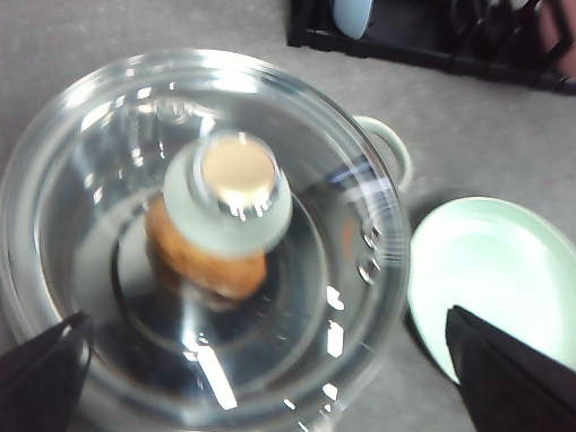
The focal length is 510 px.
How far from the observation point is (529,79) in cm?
63.4

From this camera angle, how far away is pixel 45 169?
30.0cm

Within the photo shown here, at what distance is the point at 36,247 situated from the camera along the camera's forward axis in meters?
0.29

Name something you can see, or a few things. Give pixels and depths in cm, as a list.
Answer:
- lid knob (226, 191): 25.6 cm

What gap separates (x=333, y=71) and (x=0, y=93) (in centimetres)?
33.4

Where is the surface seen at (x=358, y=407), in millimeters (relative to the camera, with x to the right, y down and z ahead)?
(57, 157, 430)

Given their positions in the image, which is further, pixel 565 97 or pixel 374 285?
pixel 565 97

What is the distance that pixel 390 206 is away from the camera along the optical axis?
353mm

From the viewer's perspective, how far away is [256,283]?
362 mm

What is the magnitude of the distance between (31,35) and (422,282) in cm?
44.3

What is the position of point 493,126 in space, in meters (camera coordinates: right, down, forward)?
(0.240, -0.105, 0.603)

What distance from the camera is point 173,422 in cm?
25.8

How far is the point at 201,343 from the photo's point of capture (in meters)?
0.38

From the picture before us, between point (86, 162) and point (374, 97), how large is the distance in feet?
1.13

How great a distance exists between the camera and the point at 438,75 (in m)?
0.61

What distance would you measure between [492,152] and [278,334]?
347 mm

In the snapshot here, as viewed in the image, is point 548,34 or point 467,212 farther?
point 548,34

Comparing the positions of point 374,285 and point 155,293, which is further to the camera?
point 155,293
